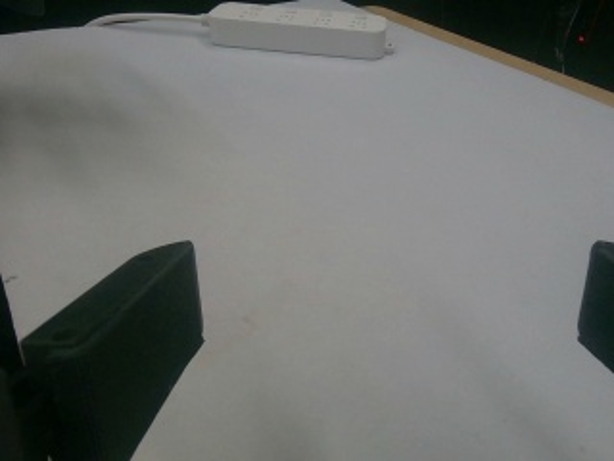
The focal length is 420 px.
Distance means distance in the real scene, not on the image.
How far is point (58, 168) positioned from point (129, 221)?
0.277 ft

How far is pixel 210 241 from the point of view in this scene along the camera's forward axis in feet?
0.80

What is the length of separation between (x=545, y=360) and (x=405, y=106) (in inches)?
10.49

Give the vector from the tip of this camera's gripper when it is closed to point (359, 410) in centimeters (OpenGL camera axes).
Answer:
(0.3, -6.7, -5.7)

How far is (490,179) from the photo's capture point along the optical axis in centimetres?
29.4

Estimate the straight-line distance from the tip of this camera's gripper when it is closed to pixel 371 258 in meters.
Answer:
0.12

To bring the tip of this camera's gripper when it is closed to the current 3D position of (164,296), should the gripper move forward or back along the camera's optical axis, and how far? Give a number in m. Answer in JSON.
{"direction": "back", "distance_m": 0.033}

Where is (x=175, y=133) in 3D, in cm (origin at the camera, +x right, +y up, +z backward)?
(-10.2, 7.6, -33.7)

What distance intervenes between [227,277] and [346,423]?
0.317 feet

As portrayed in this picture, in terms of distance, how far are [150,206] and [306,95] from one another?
197 millimetres

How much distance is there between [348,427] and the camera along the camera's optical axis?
0.16m

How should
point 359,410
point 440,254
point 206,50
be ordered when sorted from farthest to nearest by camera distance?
point 206,50
point 440,254
point 359,410

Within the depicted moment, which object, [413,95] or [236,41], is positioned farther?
[236,41]

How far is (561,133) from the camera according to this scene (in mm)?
350

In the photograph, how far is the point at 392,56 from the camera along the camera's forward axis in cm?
48.2

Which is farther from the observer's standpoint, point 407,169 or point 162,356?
point 407,169

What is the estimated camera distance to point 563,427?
0.16 m

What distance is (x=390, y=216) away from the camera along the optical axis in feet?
0.86

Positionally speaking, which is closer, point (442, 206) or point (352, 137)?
point (442, 206)

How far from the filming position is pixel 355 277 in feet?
0.73

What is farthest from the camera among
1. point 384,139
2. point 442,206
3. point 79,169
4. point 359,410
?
point 384,139

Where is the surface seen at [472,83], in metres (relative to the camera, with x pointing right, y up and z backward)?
(0.177, 0.157, -0.429)

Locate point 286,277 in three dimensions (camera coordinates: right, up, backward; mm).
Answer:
(-10, -25, -223)

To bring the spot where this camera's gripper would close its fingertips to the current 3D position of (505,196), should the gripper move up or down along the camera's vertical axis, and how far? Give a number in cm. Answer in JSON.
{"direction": "up", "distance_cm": 3.0}

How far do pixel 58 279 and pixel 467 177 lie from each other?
0.855ft

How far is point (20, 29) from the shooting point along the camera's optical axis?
0.54 m

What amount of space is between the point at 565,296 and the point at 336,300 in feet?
0.41
